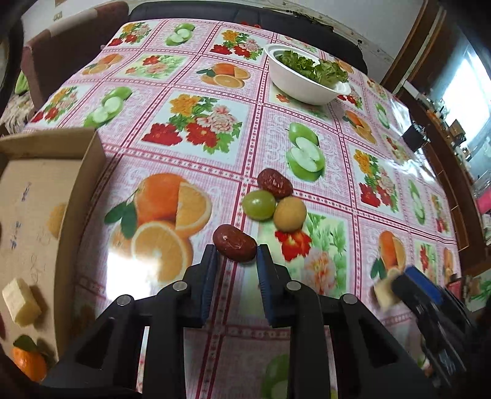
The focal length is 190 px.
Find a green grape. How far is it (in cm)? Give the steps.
Pixel: (258, 205)
Opposite edges: (241, 205), (276, 205)
Apparent size = 276 - 241 = 35 px
Actual size: about 2.6 cm
Distance = focal length * actual size / apparent size = 190 * 2.6 / 35 = 14.1 cm
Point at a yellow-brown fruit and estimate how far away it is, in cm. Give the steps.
Pixel: (289, 213)
Opposite edges: (285, 232), (295, 196)
Apparent size = sqrt((295 - 285)^2 + (232 - 196)^2) = 37 px
Actual size: about 2.8 cm
Distance = focal length * actual size / apparent size = 190 * 2.8 / 37 = 14.4 cm
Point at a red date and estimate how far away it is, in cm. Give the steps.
Pixel: (235, 247)
Opposite edges: (226, 257), (242, 232)
Apparent size = sqrt((242 - 226)^2 + (257 - 232)^2) = 30 px
Actual size: about 2.0 cm
Distance = focal length * actual size / apparent size = 190 * 2.0 / 30 = 12.7 cm
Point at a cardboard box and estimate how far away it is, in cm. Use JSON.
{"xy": [89, 196], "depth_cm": 12.0}
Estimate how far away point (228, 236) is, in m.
0.122
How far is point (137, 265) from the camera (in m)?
0.115
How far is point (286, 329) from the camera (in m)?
0.113
